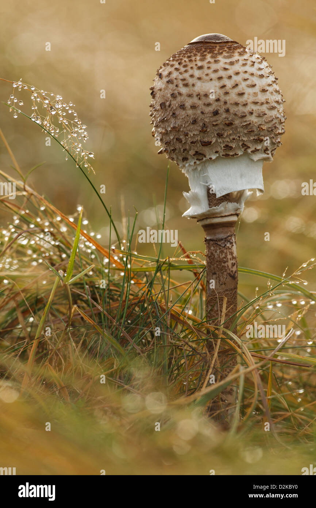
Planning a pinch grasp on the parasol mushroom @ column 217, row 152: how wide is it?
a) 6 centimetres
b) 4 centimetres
a) 6 centimetres
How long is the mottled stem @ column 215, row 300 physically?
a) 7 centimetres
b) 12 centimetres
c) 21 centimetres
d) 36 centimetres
b) 12 centimetres
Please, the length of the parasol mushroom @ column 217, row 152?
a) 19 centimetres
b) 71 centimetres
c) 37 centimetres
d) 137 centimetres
a) 19 centimetres
